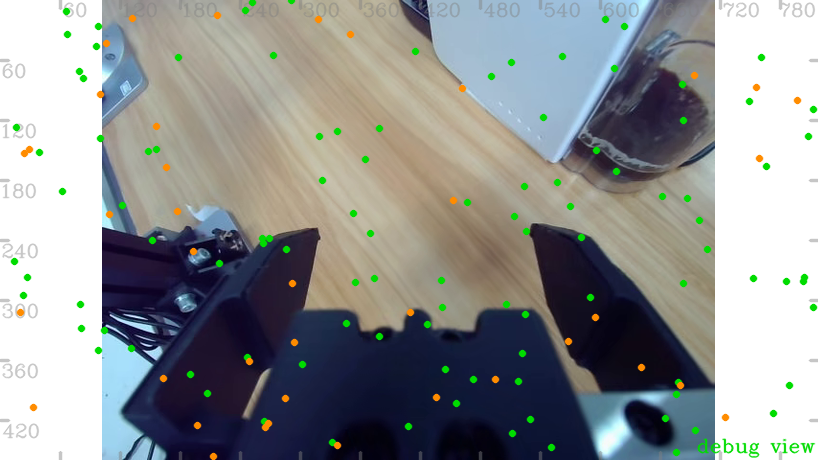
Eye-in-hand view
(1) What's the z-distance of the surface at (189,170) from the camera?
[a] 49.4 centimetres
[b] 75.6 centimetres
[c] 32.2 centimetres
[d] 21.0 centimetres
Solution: c
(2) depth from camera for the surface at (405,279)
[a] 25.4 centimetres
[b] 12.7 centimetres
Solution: a
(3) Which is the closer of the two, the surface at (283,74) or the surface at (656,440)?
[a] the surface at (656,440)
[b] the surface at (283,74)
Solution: a
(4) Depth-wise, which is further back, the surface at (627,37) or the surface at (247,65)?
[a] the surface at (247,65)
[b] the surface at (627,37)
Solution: a
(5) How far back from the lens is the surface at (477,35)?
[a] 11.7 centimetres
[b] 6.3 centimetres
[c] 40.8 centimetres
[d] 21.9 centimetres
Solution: d
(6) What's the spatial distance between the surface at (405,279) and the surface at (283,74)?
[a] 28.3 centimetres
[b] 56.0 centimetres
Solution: a
